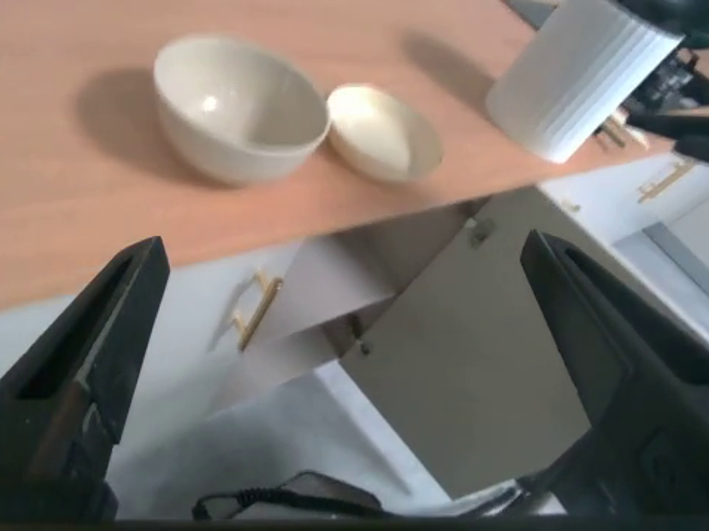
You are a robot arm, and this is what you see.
> Compare the depth of the point at column 708, row 87 and the white ribbed container located at column 573, row 81. Which is farther?
point at column 708, row 87
> Estimate how far from the lens the point at column 39, row 295 is. Give it in cm.
26.0
> Estimate the camera's range to the point at column 269, row 360. Give it in cm.
100.8
